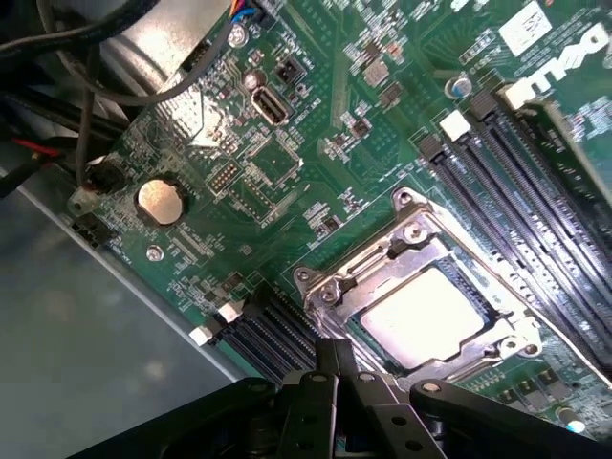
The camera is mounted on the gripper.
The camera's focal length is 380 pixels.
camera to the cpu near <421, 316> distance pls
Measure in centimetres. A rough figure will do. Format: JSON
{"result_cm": 16}
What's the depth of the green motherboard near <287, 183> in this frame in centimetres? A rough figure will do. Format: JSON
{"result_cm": 16}
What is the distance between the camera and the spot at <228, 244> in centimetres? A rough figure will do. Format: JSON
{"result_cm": 17}
